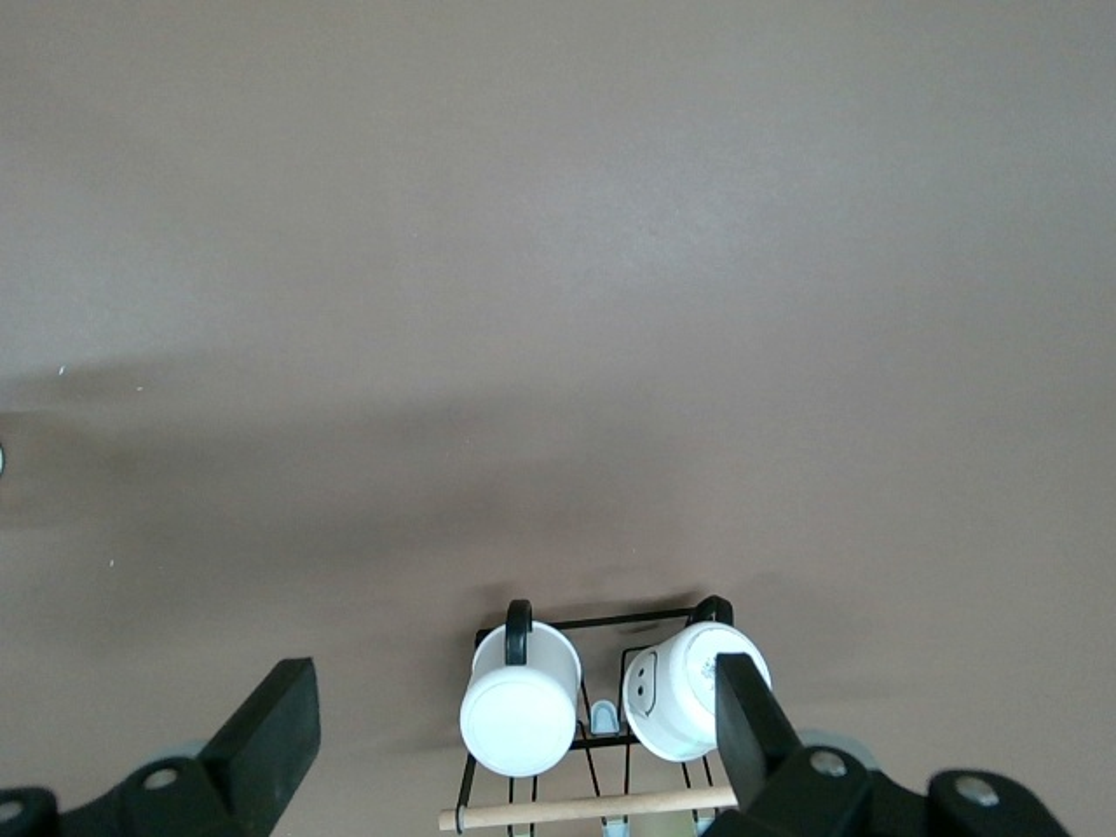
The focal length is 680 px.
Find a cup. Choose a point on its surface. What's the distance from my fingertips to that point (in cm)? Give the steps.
Where the fingertips would meet: at (517, 666), depth: about 16.4 cm
Cup: at (520, 696), depth: about 48.9 cm
Forward = object depth - fingertip depth = 48.9 - 16.4 = 32.5 cm
Right of the fingertips: about -2.0 cm
Down from the fingertips: about 14.0 cm
Straight-line distance = sqrt(forward^2 + right^2 + down^2) = sqrt(32.5^2 + (-2.0)^2 + 14.0^2) = 35.4 cm
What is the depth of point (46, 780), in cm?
66.8
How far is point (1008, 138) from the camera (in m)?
0.553
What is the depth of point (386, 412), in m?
0.604
